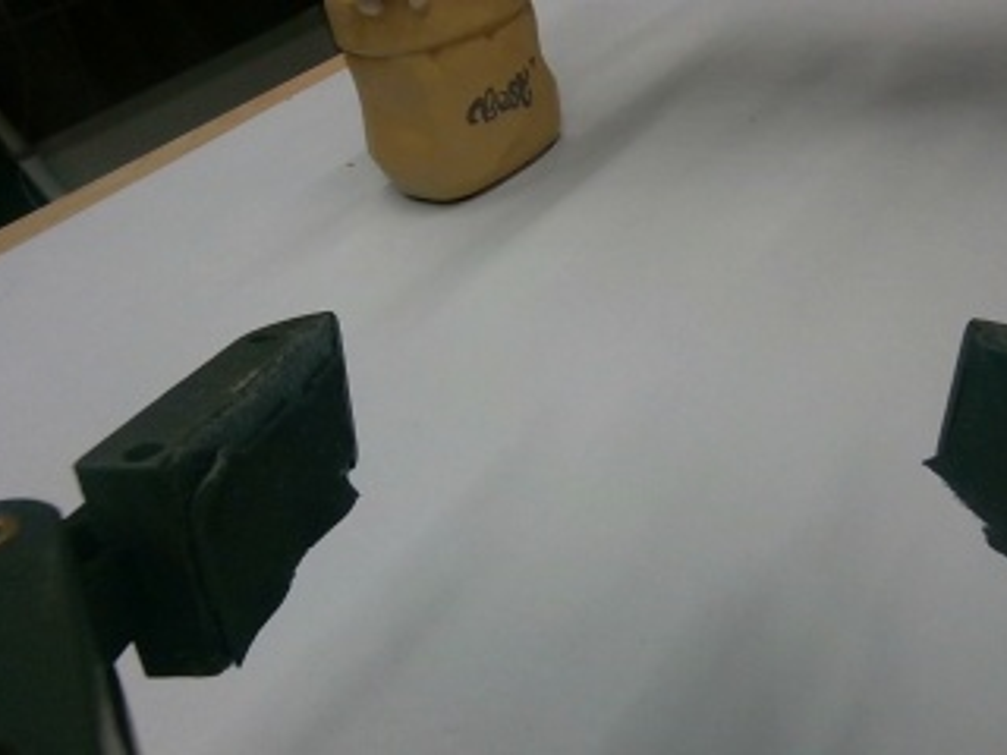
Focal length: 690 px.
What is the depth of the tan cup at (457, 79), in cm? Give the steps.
Actual size ≈ 7.4 cm
Endpoints: (363, 109), (541, 54)
Size in pixels = √((541 - 363)² + (109 - 54)²) = 186 px
Depth = focal length × actual size / size in pixels = 690 × 7.4 / 186 = 27.5 cm
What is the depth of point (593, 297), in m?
0.223
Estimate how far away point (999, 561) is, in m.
0.138
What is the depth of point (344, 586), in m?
0.161
